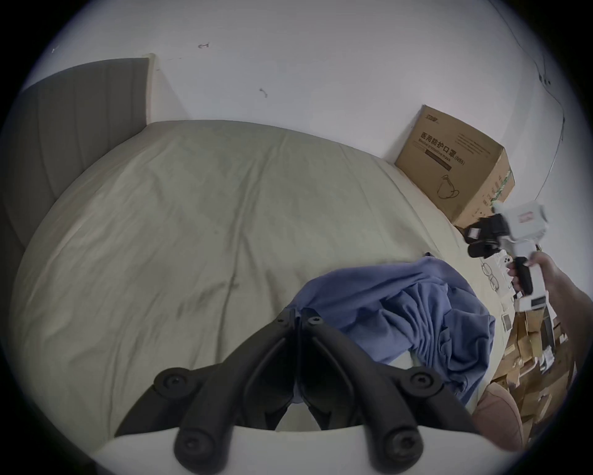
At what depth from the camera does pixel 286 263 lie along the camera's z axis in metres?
0.229

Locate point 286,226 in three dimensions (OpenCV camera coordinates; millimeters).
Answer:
(-16, -19, 278)

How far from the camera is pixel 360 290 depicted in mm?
204

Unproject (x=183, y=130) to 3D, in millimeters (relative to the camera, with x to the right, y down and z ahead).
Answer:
(-434, -413, 499)

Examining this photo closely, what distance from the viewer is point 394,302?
0.209 meters

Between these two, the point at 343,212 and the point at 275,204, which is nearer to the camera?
the point at 275,204

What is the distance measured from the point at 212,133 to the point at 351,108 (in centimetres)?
70.9

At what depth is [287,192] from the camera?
1.143 ft

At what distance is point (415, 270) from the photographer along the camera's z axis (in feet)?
0.795

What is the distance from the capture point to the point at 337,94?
2.239 feet

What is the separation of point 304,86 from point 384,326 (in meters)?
0.954

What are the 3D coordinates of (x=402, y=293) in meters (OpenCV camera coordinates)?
(0.154, 0.080, 0.218)

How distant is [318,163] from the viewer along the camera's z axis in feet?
1.698

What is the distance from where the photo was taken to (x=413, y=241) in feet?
1.210

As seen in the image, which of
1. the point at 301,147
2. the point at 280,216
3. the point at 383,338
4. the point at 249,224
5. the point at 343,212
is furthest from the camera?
the point at 301,147

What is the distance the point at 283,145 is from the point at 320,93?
0.443 m

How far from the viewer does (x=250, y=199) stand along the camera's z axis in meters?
0.299

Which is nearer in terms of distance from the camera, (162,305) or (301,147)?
(162,305)

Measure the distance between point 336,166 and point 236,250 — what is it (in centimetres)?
46.1

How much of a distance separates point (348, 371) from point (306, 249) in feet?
0.681

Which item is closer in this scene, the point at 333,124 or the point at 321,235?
the point at 321,235

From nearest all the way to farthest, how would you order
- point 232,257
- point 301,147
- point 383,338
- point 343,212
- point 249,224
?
point 383,338, point 232,257, point 249,224, point 343,212, point 301,147

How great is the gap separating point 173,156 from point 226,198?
248mm
